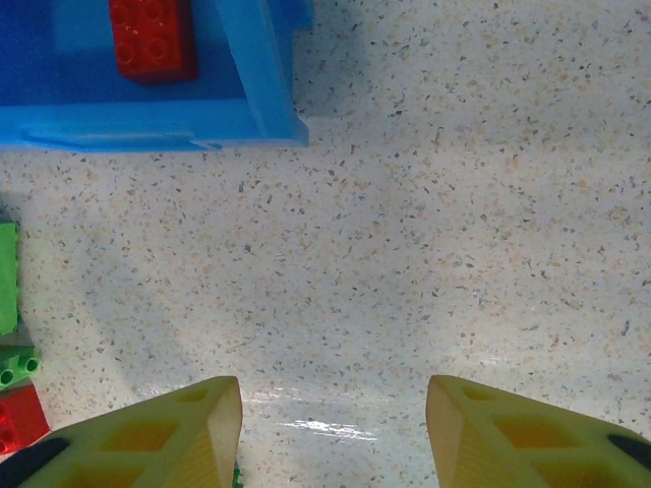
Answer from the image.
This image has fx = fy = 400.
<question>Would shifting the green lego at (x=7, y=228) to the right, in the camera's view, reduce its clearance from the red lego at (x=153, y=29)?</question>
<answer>yes</answer>
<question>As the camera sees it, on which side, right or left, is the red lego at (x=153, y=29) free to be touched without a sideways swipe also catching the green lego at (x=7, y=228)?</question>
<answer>right</answer>
